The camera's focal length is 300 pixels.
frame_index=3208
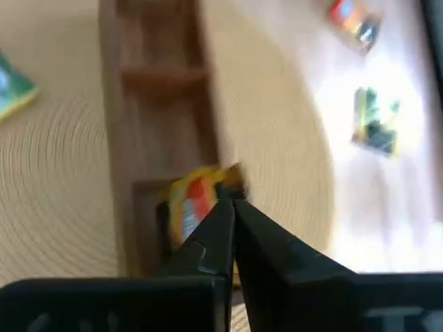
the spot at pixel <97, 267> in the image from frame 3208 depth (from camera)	214 millimeters
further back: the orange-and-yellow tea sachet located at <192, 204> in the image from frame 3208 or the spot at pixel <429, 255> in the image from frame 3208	the spot at pixel <429, 255> in the image from frame 3208
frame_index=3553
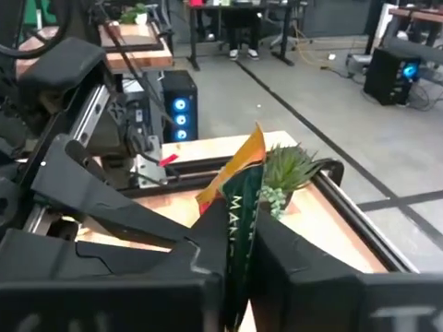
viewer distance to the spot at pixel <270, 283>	71 millimeters
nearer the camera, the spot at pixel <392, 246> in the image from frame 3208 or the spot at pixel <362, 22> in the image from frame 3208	the spot at pixel <392, 246> in the image from frame 3208
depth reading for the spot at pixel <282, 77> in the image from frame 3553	3761 millimeters
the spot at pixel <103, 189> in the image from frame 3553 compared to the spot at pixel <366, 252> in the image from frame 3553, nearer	the spot at pixel <103, 189> in the image from frame 3553
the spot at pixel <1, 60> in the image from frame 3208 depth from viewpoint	220 millimeters
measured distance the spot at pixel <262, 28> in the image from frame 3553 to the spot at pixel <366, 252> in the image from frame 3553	4280 millimeters
